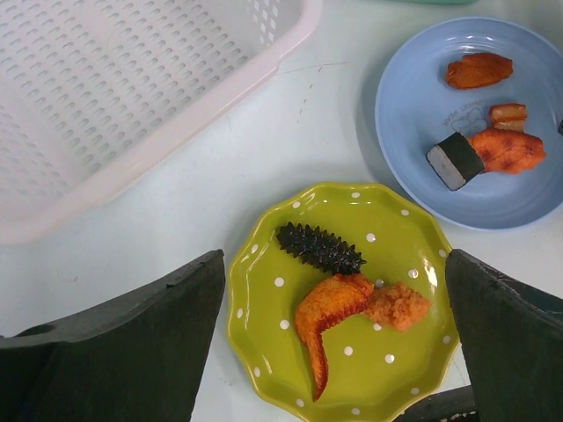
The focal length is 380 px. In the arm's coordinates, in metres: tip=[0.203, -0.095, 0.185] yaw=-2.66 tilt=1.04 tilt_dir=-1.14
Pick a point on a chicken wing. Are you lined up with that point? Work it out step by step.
Chicken wing: at (337, 299)
Going straight down, the gripper lands at: (321, 267)
Gap right in the picture ≈ 0.011 m
Gap up in the picture ≈ -0.024 m
Picture right, in the arm's axes = (cos(yaw), sin(yaw)) = (cos(-2.66), sin(-2.66)) = (-0.886, -0.463)
Picture up, in the arm's axes = (-sin(yaw), cos(yaw)) = (0.463, -0.886)
Move = gap right × picture right + gap up × picture up = 0.011 × (-0.886, -0.463) + (-0.024) × (0.463, -0.886) = (-0.021, 0.016) m
New position = tip + move = (0.203, -0.095) + (-0.021, 0.016) = (0.182, -0.079) m
Length of the move = √((-0.021)² + 0.016²) = 0.026 m
Lined up (within 0.02 m)? 0.026 ≥ 0.02, so no
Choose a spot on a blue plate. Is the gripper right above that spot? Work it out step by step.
Blue plate: at (422, 109)
Going straight down, the gripper lands at: (321, 267)
Gap right in the picture ≈ 0.096 m
Gap up in the picture ≈ 0.147 m
Picture right, in the arm's axes = (cos(yaw), sin(yaw)) = (cos(-2.66), sin(-2.66)) = (-0.886, -0.463)
Picture up, in the arm's axes = (-sin(yaw), cos(yaw)) = (0.463, -0.886)
Move = gap right × picture right + gap up × picture up = 0.096 × (-0.886, -0.463) + 0.147 × (0.463, -0.886) = (-0.017, -0.175) m
New position = tip + move = (0.203, -0.095) + (-0.017, -0.175) = (0.186, -0.270) m
Length of the move = √((-0.017)² + (-0.175)²) = 0.176 m
Lined up (within 0.02 m)? 0.176 ≥ 0.02, so no
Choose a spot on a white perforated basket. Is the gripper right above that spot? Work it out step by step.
White perforated basket: at (101, 78)
Going straight down, the gripper lands at: (321, 267)
Gap right in the picture ≈ -0.193 m
Gap up in the picture ≈ 0.165 m
Picture right, in the arm's axes = (cos(yaw), sin(yaw)) = (cos(-2.66), sin(-2.66)) = (-0.886, -0.463)
Picture up, in the arm's axes = (-sin(yaw), cos(yaw)) = (0.463, -0.886)
Move = gap right × picture right + gap up × picture up = -0.193 × (-0.886, -0.463) + 0.165 × (0.463, -0.886) = (0.247, -0.057) m
New position = tip + move = (0.203, -0.095) + (0.247, -0.057) = (0.450, -0.152) m
Length of the move = √(0.247² + (-0.057)²) = 0.253 m
Lined up (within 0.02 m)? 0.253 ≥ 0.02, so no
